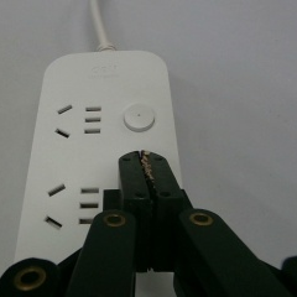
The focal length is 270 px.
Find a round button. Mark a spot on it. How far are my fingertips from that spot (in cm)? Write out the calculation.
Where the fingertips would meet: at (137, 163), depth ~ 11.2 cm
Round button: at (138, 116), depth ~ 12.3 cm
Ahead = object depth - fingertip depth = 12.3 - 11.2 = 1.1 cm
Right of the fingertips ~ 0.1 cm
Down from the fingertips ~ -2.1 cm
Straight-line distance = sqrt(ahead**2 + right**2 + down**2) = sqrt(1.1**2 + 0.1**2 + (-2.1)**2) = 2.4 cm
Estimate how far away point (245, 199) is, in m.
0.135
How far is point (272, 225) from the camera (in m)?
0.128
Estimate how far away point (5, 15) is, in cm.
21.3
